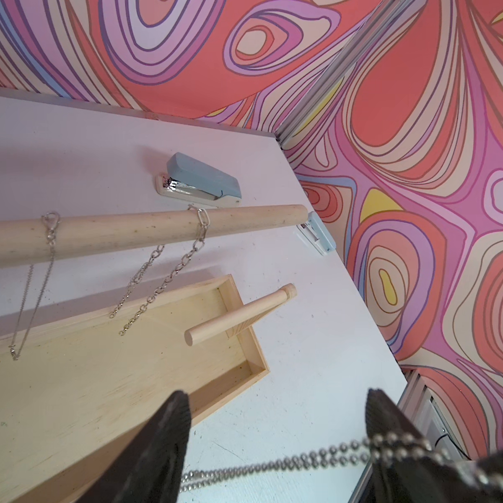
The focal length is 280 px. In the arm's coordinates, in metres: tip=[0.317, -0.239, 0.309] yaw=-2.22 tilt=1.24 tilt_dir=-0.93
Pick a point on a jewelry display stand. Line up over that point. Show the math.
Jewelry display stand: at (44, 416)
Spot straight below the gripper: (86, 459)
Offset right in the image ≈ -0.047 m
Offset up in the image ≈ 0.030 m
Image right, in the arm's axes = (cos(yaw), sin(yaw)) = (cos(-2.22), sin(-2.22)) = (-0.605, -0.797)
Image up, in the arm's axes = (-sin(yaw), cos(yaw)) = (0.797, -0.605)
Move = offset right × image right + offset up × image up = -0.047 × (-0.605, -0.797) + 0.030 × (0.797, -0.605) = (0.052, 0.019) m
Goal = tip + move = (0.317, -0.239) + (0.052, 0.019) = (0.369, -0.220) m
Distance to move = √(0.052² + 0.019²) = 0.055 m
Lined up to begin with (within 0.02 m)? 0.055 ≥ 0.02, so no
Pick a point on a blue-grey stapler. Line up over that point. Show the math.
Blue-grey stapler: at (195, 182)
Spot straight below the gripper: (86, 459)
Offset right in the image ≈ 0.022 m
Offset up in the image ≈ 0.355 m
Image right, in the arm's axes = (cos(yaw), sin(yaw)) = (cos(-2.22), sin(-2.22)) = (-0.605, -0.797)
Image up, in the arm's axes = (-sin(yaw), cos(yaw)) = (0.797, -0.605)
Move = offset right × image right + offset up × image up = 0.022 × (-0.605, -0.797) + 0.355 × (0.797, -0.605) = (0.270, -0.232) m
Goal = tip + move = (0.317, -0.239) + (0.270, -0.232) = (0.587, -0.471) m
Distance to move = √(0.270² + (-0.232)²) = 0.356 m
Lined up to begin with (within 0.02 m)? 0.356 ≥ 0.02, so no
